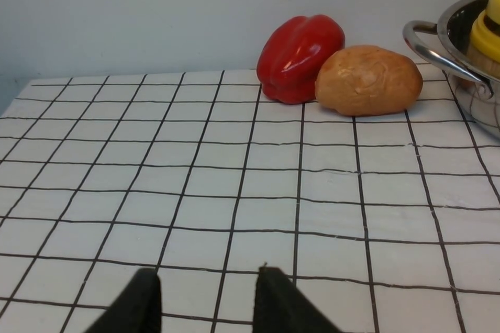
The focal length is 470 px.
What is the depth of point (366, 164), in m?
0.378
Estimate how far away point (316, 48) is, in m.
0.429
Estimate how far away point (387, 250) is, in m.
0.308
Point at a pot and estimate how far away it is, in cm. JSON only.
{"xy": [492, 99], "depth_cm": 35.5}
